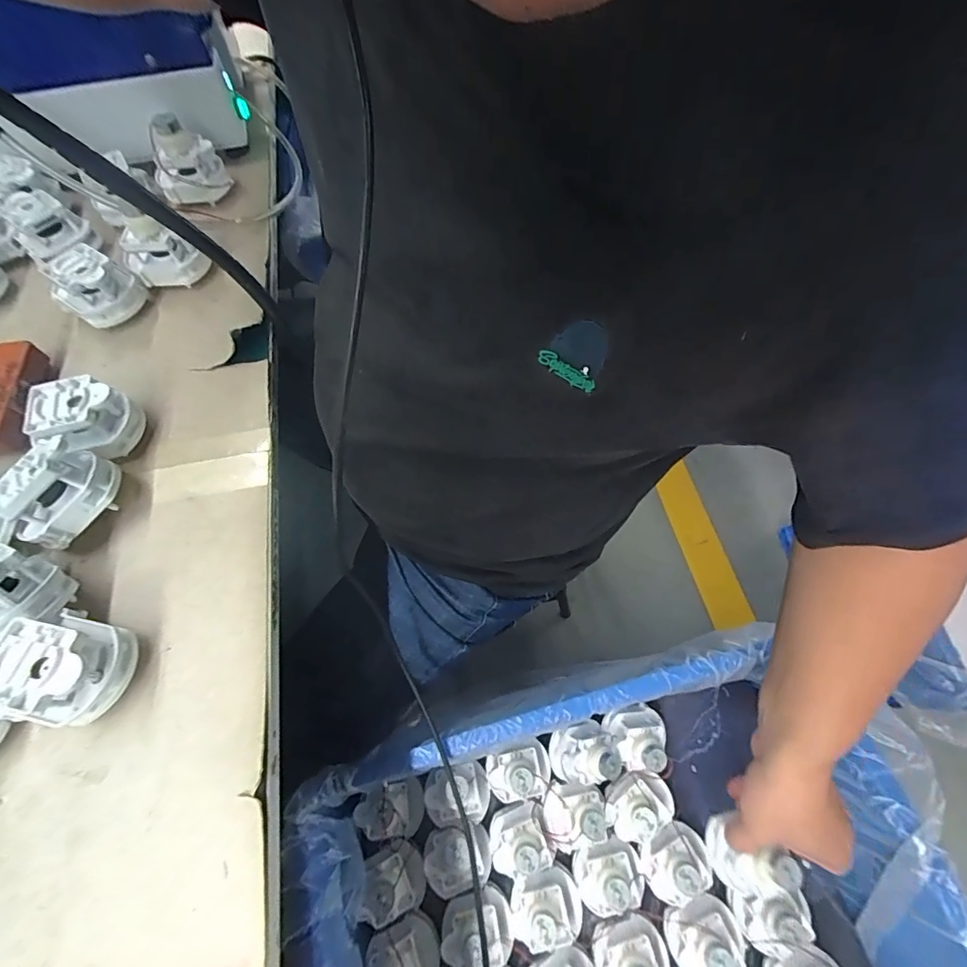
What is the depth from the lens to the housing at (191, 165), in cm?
47.5
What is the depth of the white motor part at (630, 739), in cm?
49.2
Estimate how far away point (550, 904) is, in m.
0.412
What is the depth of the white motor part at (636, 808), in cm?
46.7
